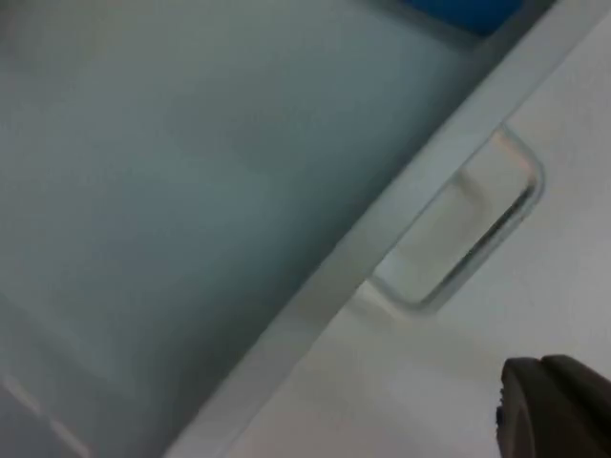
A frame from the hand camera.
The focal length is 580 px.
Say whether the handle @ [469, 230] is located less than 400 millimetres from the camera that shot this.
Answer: Yes.
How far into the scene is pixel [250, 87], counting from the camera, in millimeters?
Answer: 225 millimetres.
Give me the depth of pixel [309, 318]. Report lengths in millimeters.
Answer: 151 millimetres.
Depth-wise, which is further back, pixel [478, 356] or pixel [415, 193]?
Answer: Pixel [478, 356].
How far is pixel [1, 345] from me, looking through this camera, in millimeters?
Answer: 219 millimetres.
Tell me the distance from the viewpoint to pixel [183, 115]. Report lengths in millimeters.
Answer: 225 millimetres.
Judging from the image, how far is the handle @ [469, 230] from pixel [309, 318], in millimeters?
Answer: 97 millimetres.
